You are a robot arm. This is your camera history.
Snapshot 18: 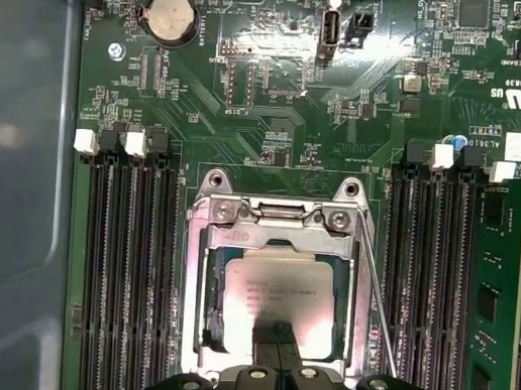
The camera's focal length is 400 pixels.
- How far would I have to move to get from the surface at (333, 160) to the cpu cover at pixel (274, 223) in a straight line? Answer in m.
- about 0.036 meters
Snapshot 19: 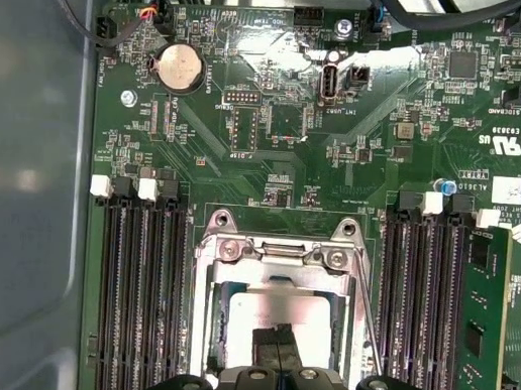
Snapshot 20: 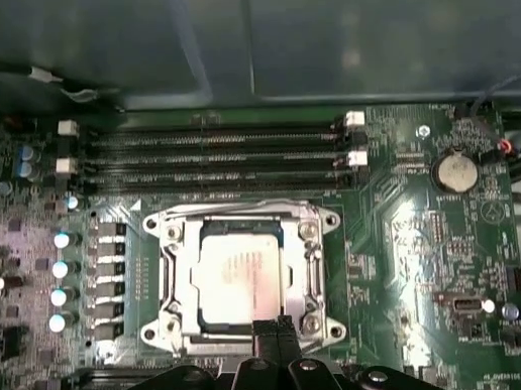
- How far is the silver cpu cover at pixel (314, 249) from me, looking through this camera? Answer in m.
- about 0.203 meters
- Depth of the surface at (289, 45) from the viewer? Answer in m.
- about 0.158 meters
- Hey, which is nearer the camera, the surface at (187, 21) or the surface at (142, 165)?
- the surface at (187, 21)
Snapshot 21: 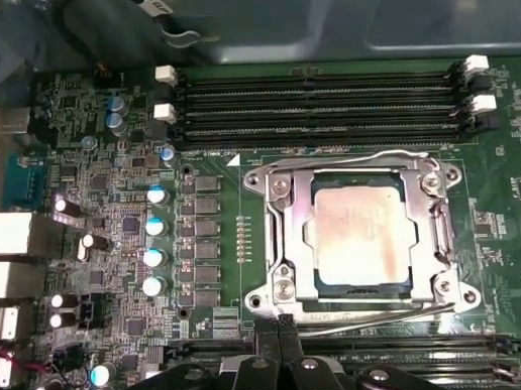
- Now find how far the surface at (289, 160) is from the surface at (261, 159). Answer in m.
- about 0.013 meters
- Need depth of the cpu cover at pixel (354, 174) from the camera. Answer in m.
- about 0.188 meters
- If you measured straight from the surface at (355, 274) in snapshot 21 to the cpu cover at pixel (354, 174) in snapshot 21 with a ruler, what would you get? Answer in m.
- about 0.046 meters
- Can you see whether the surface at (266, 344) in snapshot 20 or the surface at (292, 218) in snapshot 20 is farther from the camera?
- the surface at (292, 218) in snapshot 20
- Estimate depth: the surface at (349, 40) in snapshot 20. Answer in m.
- about 0.155 meters
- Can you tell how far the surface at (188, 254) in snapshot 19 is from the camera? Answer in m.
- about 0.180 meters
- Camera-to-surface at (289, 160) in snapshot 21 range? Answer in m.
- about 0.191 meters
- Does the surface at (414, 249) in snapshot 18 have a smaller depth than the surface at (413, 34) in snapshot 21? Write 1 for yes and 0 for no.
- 1
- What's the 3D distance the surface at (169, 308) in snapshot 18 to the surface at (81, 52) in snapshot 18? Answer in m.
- about 0.116 meters
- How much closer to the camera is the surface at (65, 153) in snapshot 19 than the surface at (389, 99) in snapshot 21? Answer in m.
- 0.031 meters
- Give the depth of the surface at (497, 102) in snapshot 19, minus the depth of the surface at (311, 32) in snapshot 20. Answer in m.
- 0.023 meters
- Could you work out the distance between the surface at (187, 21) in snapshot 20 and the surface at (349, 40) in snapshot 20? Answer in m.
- about 0.062 meters
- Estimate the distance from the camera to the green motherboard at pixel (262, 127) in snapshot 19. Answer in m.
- about 0.177 meters
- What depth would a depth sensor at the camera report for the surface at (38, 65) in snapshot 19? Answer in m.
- about 0.142 meters
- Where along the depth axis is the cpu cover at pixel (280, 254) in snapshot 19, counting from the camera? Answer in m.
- about 0.173 meters
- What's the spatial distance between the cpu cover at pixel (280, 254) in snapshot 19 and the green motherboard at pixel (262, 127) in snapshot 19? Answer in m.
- about 0.056 meters
